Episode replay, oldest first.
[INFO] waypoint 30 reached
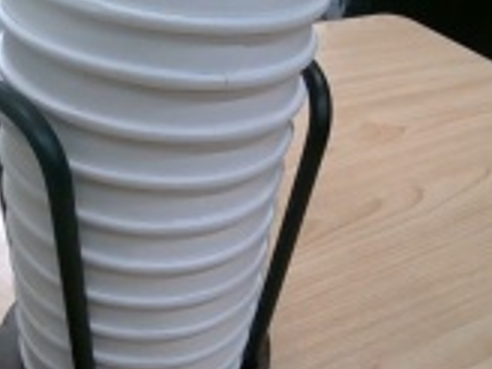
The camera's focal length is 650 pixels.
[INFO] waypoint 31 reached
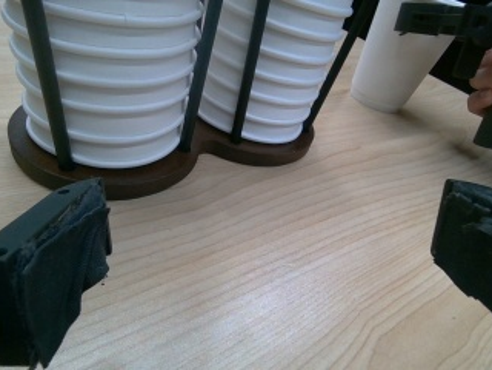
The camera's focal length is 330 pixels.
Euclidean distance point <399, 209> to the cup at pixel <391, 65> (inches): 6.8
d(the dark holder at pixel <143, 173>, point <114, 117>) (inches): 1.4
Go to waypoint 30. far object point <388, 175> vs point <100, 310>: point <388, 175>
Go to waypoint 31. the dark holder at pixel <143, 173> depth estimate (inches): 6.9
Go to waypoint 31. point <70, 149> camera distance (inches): 6.1
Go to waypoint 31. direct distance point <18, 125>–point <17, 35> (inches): 2.4
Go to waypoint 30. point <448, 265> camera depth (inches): 13.2
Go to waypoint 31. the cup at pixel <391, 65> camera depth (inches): 13.1
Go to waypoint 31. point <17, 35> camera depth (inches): 5.2
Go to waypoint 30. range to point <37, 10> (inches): 6.0
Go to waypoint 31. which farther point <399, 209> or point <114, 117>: point <399, 209>
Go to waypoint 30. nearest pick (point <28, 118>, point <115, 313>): point <28, 118>
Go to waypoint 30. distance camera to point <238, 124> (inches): 6.5
